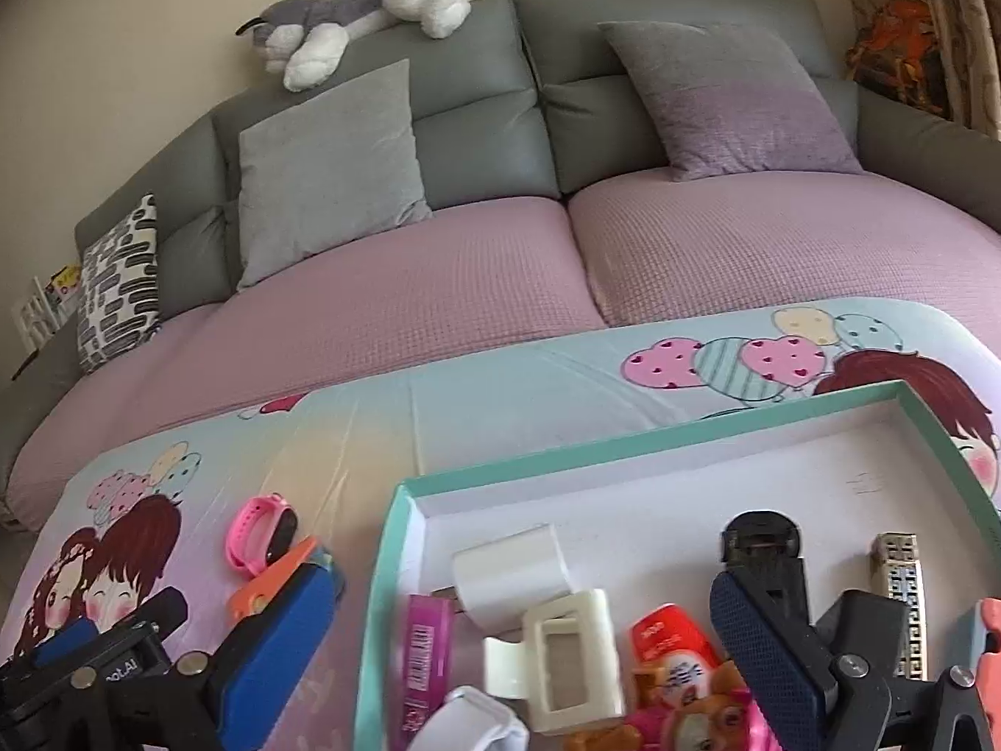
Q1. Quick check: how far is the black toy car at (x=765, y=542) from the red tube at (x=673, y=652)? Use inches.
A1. About 2.3 in, straight-line.

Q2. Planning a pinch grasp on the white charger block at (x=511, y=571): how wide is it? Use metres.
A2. Somewhere near 0.042 m.

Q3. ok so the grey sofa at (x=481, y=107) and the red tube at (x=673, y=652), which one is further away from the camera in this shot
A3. The grey sofa is the more distant one.

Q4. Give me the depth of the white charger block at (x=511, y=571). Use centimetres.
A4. The depth is 16.1 cm.

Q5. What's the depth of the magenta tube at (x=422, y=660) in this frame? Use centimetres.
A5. Close to 15.5 cm.

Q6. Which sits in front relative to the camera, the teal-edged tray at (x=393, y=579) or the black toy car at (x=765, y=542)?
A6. The black toy car, it seems.

